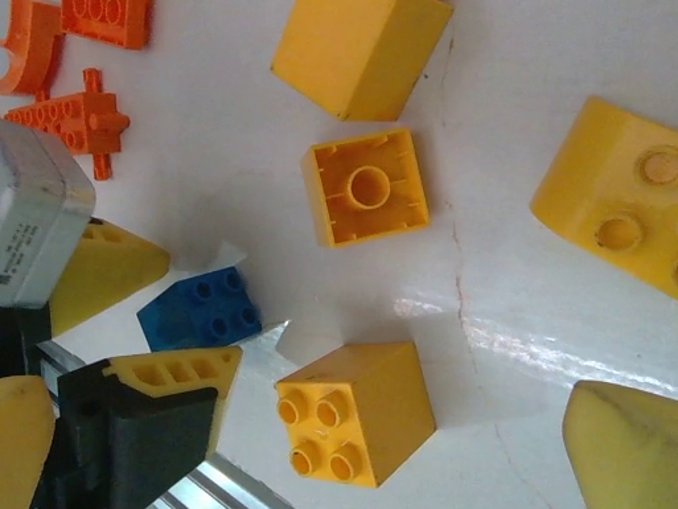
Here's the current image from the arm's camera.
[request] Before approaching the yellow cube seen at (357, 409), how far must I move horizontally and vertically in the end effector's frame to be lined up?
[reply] Right 1.4cm and down 4.3cm
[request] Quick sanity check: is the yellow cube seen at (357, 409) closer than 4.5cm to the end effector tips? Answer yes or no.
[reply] No
